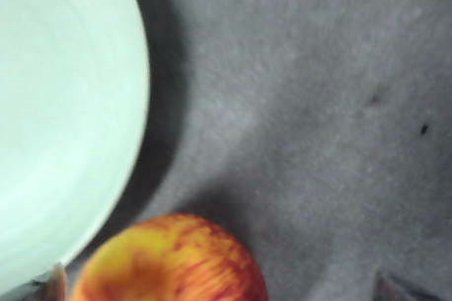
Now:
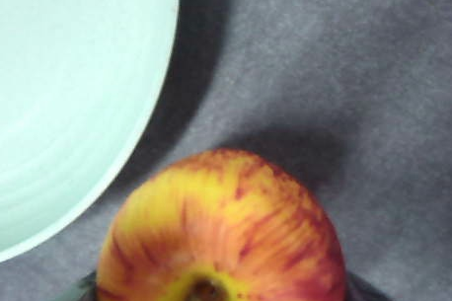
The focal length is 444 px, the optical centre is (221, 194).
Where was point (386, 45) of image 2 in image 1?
[304, 134]
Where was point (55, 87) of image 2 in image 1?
[45, 165]
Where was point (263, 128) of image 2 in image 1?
[214, 196]
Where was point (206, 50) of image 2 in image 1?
[169, 137]
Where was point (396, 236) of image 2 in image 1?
[322, 281]
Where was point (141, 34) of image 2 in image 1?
[117, 125]
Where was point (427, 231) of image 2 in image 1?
[346, 276]
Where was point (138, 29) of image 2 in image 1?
[115, 121]
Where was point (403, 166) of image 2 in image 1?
[323, 225]
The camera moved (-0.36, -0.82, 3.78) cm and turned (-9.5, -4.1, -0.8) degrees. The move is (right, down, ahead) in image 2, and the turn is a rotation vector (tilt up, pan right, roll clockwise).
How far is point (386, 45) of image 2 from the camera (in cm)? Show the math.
Match in image 1: (304, 134)
Lens distortion: small
Without the rotation = (304, 134) rotated by (9.5, 4.1, 0.8) degrees = (343, 56)
Parallax in x = 343 - 386 = -43 px
Pixels from centre = 343 - 221 = 122 px
Depth = (focal length * move right - pixels from centre * move ahead) / parallax = (444 * (-0.36) - 122 * 3.78) / (-43) = (-159.84 - 461.16) / (-43) = -621 / (-43) = 14.4 cm
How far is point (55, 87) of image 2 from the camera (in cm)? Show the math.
Match in image 1: (45, 165)
Lens distortion: small
Without the rotation = (45, 165) rotated by (9.5, 4.1, 0.8) degrees = (78, 89)
Parallax in x = 78 - 55 = 23 px
Pixels from centre = 78 - 221 = -143 px
Depth = (focal length * move right - pixels from centre * move ahead) / parallax = (444 * (-0.36) - (-143) * 3.78) / 23 = (-159.84 - (-540.54)) / 23 = 380.7 / 23 = 16.6 cm
